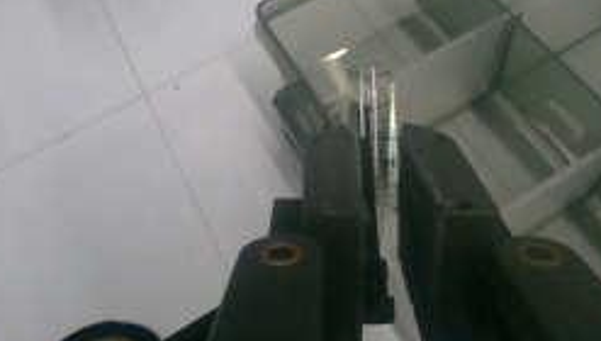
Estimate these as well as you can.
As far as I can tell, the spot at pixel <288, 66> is 16.0 cm from the camera.
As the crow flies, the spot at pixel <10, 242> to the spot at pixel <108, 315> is 5.0 cm.
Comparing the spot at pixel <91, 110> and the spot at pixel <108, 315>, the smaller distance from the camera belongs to the spot at pixel <108, 315>.
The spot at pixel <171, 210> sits 19.0 cm from the camera.
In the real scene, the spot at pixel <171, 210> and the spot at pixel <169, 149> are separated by 2.5 cm, point to point.
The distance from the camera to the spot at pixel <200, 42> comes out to 22.2 cm.
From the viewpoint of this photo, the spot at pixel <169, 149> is 20.2 cm away.
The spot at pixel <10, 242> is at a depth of 19.5 cm.
